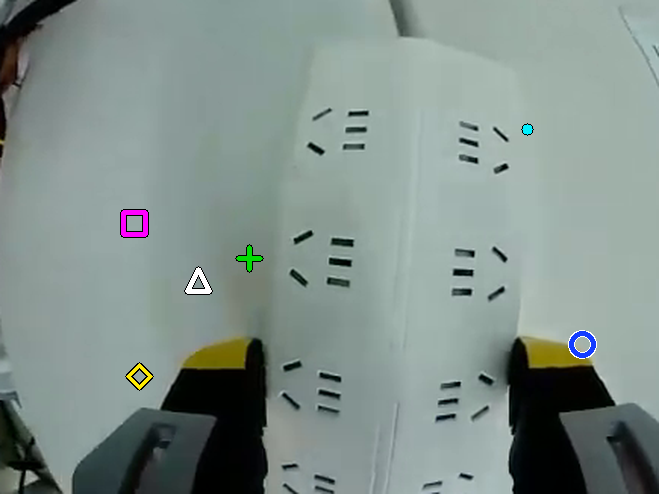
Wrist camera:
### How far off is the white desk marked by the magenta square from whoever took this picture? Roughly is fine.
6in

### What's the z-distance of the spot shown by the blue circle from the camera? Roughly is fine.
4in

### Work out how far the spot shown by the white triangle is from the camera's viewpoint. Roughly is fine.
5in

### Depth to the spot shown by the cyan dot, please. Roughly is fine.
5in

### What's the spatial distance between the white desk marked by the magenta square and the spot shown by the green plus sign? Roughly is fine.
3in

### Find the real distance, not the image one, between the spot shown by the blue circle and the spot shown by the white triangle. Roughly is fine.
7in

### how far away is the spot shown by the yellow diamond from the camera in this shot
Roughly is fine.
5in

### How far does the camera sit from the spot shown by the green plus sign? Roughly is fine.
5in

